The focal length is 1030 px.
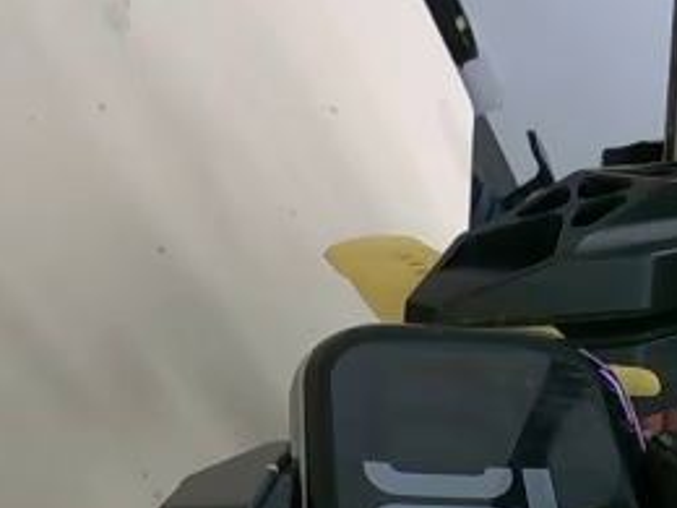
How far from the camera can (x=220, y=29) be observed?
1.056 ft

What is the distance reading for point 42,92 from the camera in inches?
8.68

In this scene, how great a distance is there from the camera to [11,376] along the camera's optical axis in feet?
0.589

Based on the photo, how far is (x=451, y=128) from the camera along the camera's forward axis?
2.034 ft

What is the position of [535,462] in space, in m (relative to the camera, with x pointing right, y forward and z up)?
(0.018, 0.093, -0.019)

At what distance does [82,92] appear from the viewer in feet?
0.769

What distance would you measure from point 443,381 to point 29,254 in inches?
4.64

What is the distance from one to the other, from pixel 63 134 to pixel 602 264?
0.138 meters

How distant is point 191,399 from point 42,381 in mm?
47

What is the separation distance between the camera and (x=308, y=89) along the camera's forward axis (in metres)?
0.381

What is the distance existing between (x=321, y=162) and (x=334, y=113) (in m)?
0.042

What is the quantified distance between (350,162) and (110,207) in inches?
7.03

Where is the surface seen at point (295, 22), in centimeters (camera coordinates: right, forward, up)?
(-1.5, 39.5, 8.5)

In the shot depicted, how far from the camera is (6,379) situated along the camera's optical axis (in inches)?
7.01

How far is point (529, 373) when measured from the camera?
103 mm

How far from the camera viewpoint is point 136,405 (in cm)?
20.8

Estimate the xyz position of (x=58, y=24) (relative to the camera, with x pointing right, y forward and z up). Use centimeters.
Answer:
(-6.1, 23.7, 5.0)
